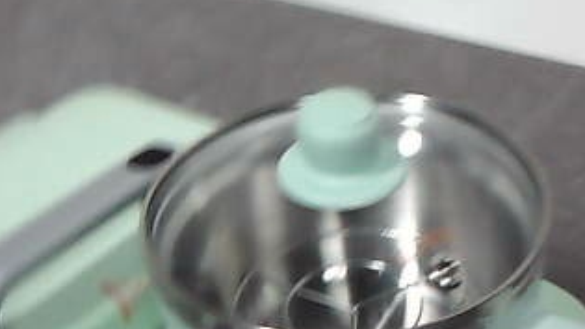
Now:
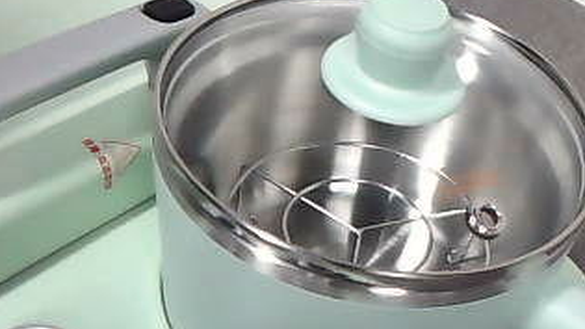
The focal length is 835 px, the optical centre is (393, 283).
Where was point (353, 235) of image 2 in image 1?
[352, 311]
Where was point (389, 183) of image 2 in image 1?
[374, 257]
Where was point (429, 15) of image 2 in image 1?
[356, 108]
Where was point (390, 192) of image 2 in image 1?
[378, 265]
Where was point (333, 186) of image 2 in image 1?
[325, 273]
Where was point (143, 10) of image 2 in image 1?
[129, 162]
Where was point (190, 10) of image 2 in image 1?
[169, 154]
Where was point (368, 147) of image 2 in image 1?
[347, 232]
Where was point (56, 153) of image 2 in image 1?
[77, 299]
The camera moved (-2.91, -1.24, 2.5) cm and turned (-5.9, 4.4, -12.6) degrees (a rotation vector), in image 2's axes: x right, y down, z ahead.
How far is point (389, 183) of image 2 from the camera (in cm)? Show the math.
In image 1: (374, 257)
Lens distortion: small
Corrected for the turn = (374, 257) rotated by (5.9, -4.4, 12.6) degrees = (325, 160)
Disparity in x = 325 - 389 = -64 px
Pixels from centre = 325 - 393 = -68 px
Depth = (focal length * move right - pixels from centre * move ahead) / disparity = (835 * (-2.91) - (-68) * 2.5) / (-64) = (-2429.85 - (-170)) / (-64) = -2259.85 / (-64) = 35.3 cm
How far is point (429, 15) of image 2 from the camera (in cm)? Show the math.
In image 1: (356, 108)
Lens distortion: small
Corrected for the turn = (356, 108) rotated by (5.9, -4.4, 12.6) degrees = (340, 4)
Disparity in x = 340 - 429 = -89 px
Pixels from centre = 340 - 393 = -53 px
Depth = (focal length * move right - pixels from centre * move ahead) / disparity = (835 * (-2.91) - (-53) * 2.5) / (-89) = (-2429.85 - (-132.5)) / (-89) = -2297.35 / (-89) = 25.8 cm
